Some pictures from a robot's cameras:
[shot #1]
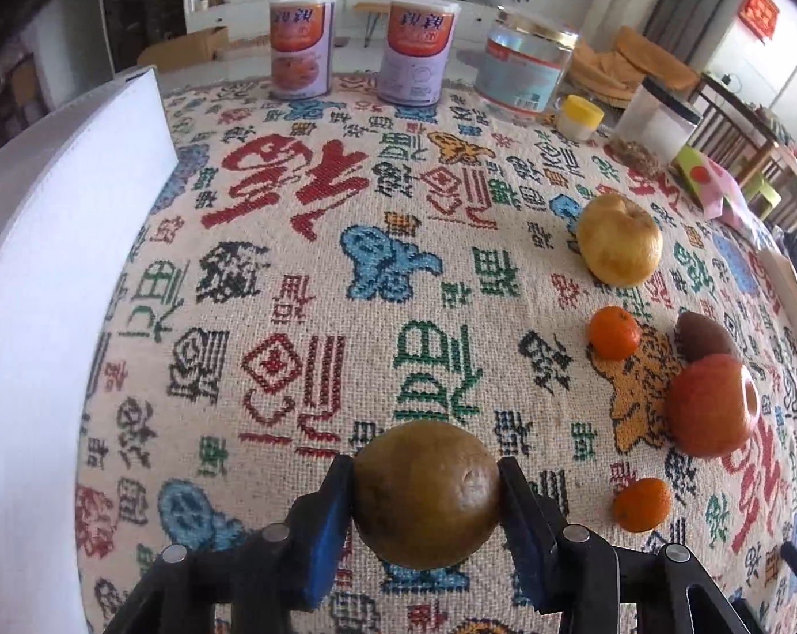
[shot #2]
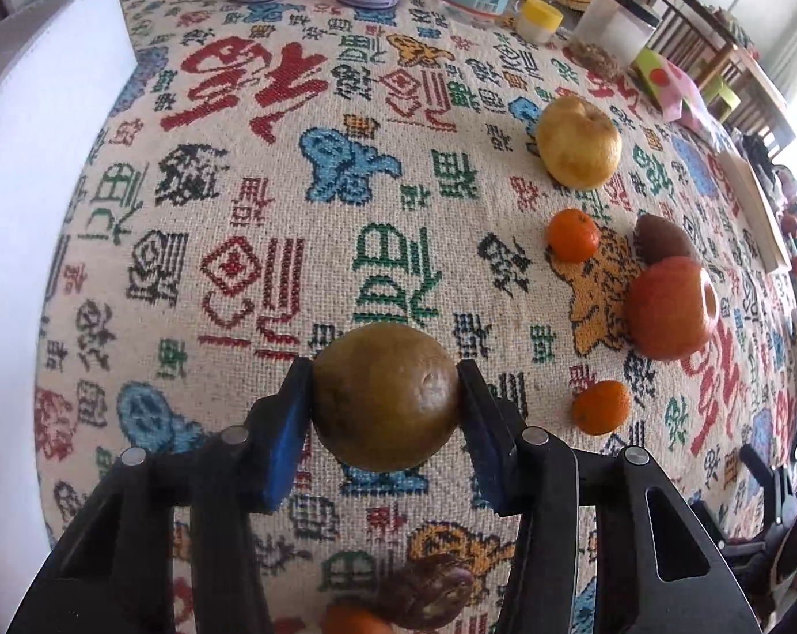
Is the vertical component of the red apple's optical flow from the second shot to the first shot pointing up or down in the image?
Down.
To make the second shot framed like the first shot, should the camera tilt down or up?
Up.
